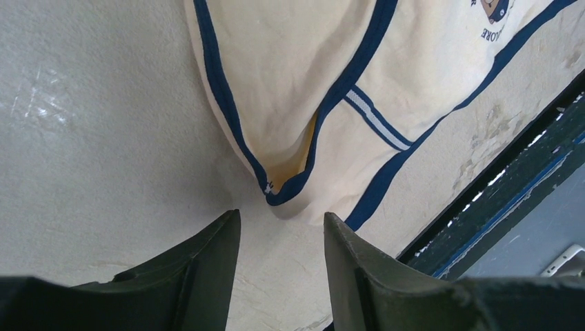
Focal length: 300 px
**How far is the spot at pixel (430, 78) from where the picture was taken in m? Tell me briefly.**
That's 0.150 m.

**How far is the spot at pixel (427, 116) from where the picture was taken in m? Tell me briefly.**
That's 0.166 m.

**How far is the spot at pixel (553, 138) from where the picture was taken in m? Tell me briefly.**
That's 0.262 m.

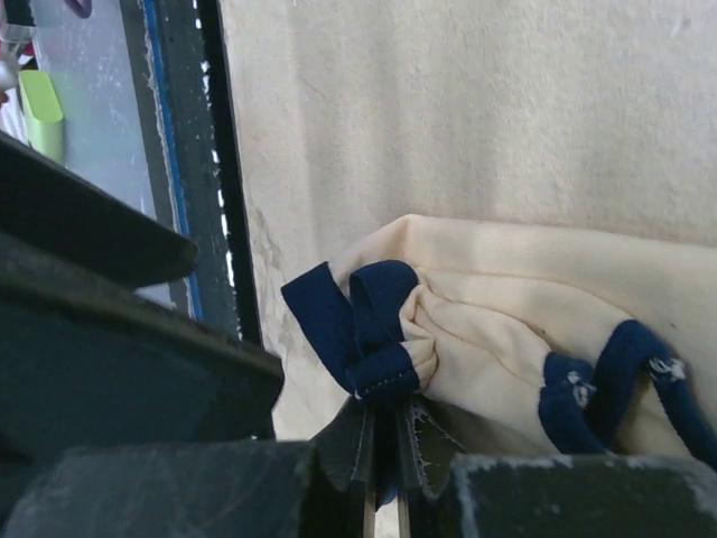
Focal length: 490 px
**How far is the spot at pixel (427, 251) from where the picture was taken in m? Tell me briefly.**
That's 0.126 m.

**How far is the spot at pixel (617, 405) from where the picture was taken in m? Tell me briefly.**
That's 0.085 m.

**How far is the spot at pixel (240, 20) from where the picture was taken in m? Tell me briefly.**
That's 0.199 m.

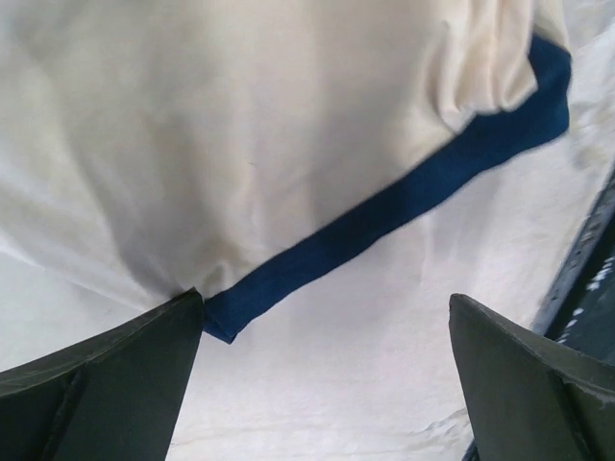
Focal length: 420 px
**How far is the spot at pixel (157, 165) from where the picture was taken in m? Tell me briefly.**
That's 0.119 m.

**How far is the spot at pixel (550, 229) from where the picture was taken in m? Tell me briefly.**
That's 0.159 m.

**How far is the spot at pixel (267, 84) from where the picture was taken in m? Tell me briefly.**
That's 0.108 m.

